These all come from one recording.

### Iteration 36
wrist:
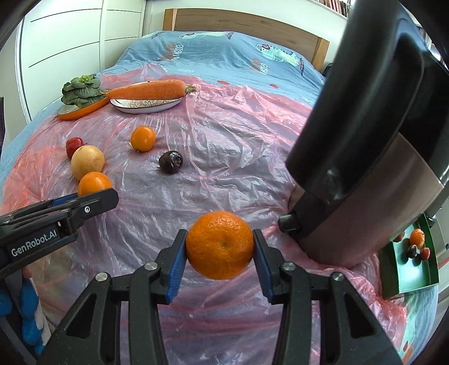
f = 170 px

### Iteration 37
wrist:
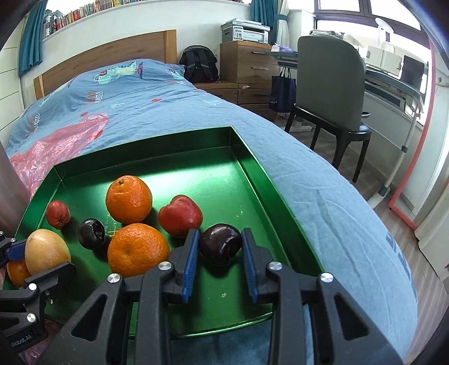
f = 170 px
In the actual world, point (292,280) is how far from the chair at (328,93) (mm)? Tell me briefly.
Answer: roughly 887 mm
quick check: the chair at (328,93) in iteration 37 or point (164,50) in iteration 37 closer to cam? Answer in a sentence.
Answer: It looks like the chair at (328,93) in iteration 37 is nearer.
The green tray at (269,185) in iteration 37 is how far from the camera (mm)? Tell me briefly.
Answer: Around 145 mm.
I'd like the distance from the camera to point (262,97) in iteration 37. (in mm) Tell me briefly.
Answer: 1487 mm or so.
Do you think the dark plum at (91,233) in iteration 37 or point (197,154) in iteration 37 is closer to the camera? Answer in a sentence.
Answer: The dark plum at (91,233) in iteration 37 is nearer.
